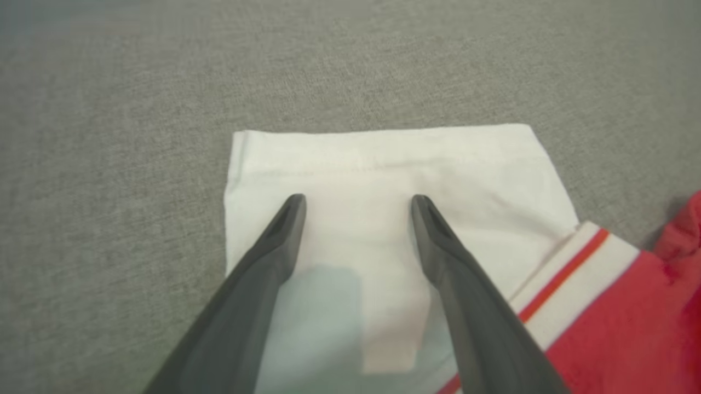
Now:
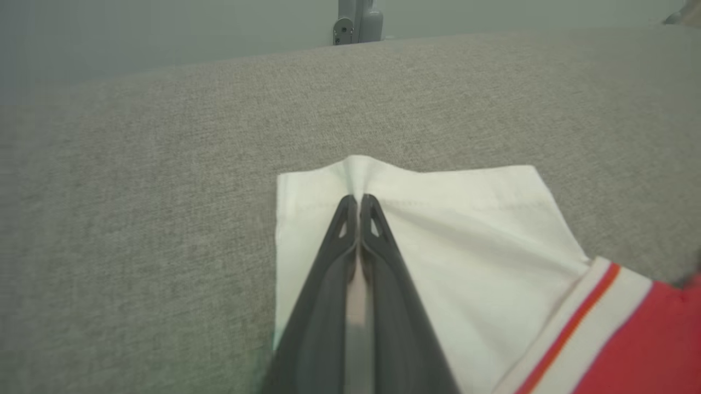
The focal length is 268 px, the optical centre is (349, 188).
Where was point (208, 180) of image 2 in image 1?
[143, 138]
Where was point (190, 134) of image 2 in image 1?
[121, 86]
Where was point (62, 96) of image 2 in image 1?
out of view
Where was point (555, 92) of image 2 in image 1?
[536, 34]
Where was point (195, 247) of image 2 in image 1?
[129, 212]
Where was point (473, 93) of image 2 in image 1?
[446, 35]
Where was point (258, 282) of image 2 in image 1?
[199, 246]
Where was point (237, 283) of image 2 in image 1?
[177, 248]
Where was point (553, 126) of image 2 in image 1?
[530, 71]
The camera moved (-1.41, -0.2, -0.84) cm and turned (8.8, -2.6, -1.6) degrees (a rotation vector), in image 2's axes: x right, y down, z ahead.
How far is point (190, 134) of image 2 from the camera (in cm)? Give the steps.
Match in image 1: (121, 86)
Lens distortion: too large to triangulate
Estimated depth ≈ 13.2 cm
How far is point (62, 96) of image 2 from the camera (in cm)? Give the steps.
Match in image 1: out of view, so can't triangulate
Estimated depth ≈ 14.5 cm
